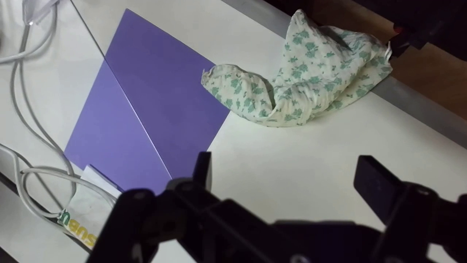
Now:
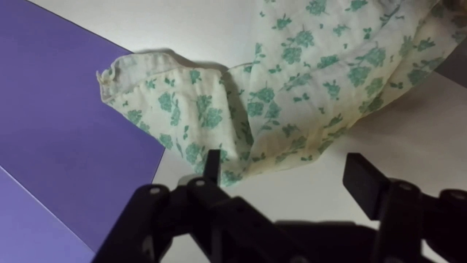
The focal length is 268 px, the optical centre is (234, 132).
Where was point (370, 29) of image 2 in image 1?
[335, 66]
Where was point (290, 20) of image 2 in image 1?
[297, 59]
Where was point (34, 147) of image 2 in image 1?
[159, 110]
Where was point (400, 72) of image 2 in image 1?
[352, 89]
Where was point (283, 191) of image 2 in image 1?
[287, 153]
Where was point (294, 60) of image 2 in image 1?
[297, 77]
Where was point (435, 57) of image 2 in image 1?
[369, 83]
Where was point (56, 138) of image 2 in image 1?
[171, 106]
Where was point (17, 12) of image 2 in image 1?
[172, 45]
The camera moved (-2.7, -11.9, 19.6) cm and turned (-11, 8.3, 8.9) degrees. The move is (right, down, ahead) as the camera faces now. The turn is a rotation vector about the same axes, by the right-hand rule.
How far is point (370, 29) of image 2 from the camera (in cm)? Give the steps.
In image 1: (335, 66)
Lens distortion: small
Corrected for the turn = (335, 66) rotated by (11, -8.3, -8.9) degrees = (283, -1)
Shift in x = 283 - 370 = -87 px
Pixels from centre = 283 - 234 = 49 px
Depth = (focal length · move right - pixels from centre · move ahead) / shift = (268 · (-2.7) - 49 · 19.6) / (-87) = (-723.6 - 960.4) / (-87) = -1684 / (-87) = 19.4 cm
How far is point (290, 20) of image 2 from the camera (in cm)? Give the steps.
In image 1: (297, 59)
Lens distortion: small
Corrected for the turn = (297, 59) rotated by (11, -8.3, -8.9) degrees = (244, -4)
Shift in x = 244 - 290 = -46 px
Pixels from centre = 244 - 234 = 10 px
Depth = (focal length · move right - pixels from centre · move ahead) / shift = (268 · (-2.7) - 10 · 19.6) / (-46) = (-723.6 - 196) / (-46) = -919.6 / (-46) = 20.0 cm
